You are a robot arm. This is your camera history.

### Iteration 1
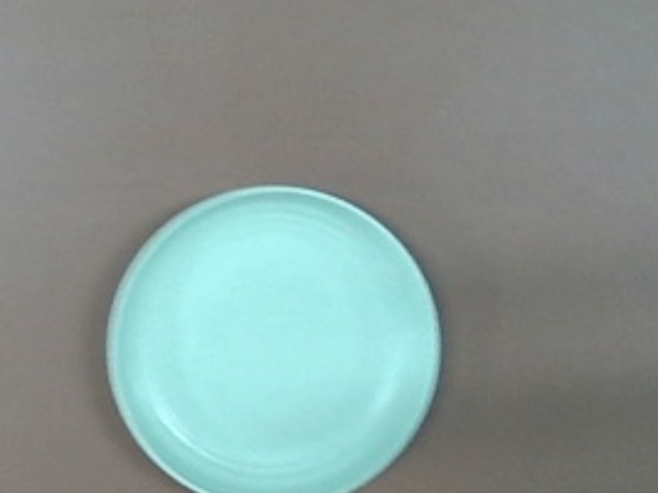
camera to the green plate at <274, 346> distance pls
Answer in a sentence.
The green plate at <274, 346> lies at roughly 600 millimetres from the camera.
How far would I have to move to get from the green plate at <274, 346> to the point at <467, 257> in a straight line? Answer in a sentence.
Measured in 3D, the distance from the green plate at <274, 346> to the point at <467, 257> is 133 millimetres.
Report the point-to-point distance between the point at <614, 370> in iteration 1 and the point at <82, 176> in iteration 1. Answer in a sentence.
The estimated distance from the point at <82, 176> in iteration 1 to the point at <614, 370> in iteration 1 is 361 millimetres.

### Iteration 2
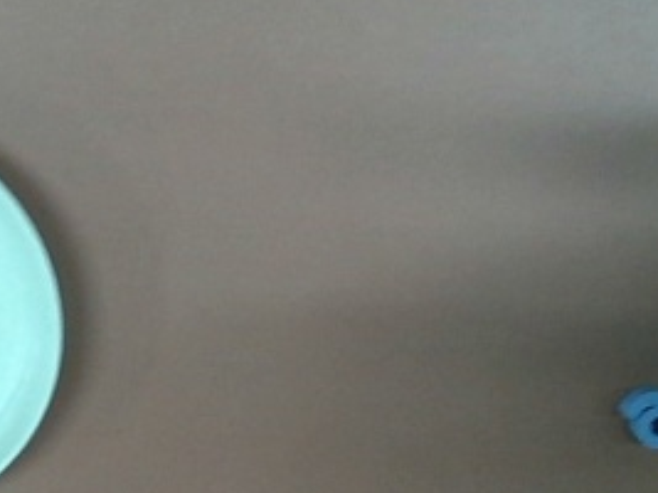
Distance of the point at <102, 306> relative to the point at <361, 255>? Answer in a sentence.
The vector from the point at <361, 255> to the point at <102, 306> has a length of 126 millimetres.

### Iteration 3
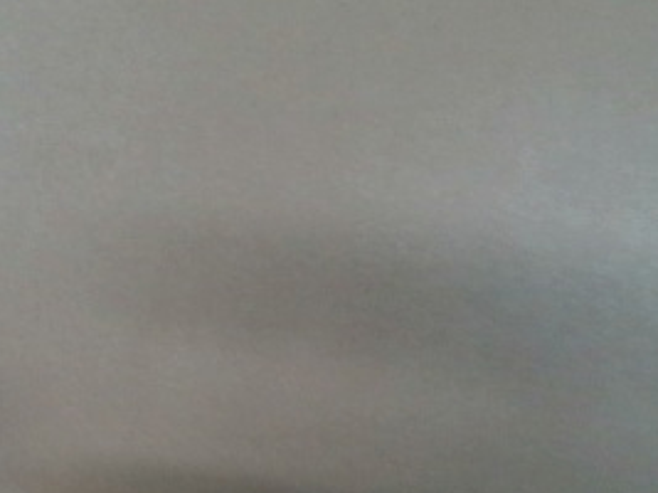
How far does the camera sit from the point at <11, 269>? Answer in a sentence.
The distance from the camera to the point at <11, 269> is 274 millimetres.
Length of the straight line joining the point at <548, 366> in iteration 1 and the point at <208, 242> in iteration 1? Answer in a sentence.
The distance of the point at <548, 366> in iteration 1 from the point at <208, 242> in iteration 1 is about 232 millimetres.
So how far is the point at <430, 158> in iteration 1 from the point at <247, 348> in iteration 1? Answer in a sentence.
The real-world distance between the point at <430, 158> in iteration 1 and the point at <247, 348> in iteration 1 is approximately 164 millimetres.
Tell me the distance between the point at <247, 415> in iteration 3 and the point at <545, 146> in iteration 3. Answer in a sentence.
The distance separating the point at <247, 415> in iteration 3 and the point at <545, 146> in iteration 3 is roughly 122 millimetres.
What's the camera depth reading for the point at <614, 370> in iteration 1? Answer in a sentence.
From where the picture was taken, the point at <614, 370> in iteration 1 is about 641 millimetres away.
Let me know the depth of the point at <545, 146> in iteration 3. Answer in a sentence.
Measured from the camera, the point at <545, 146> in iteration 3 is 306 millimetres away.
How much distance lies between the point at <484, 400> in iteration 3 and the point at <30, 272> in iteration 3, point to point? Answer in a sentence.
As the crow flies, the point at <484, 400> in iteration 3 to the point at <30, 272> in iteration 3 is 146 millimetres.
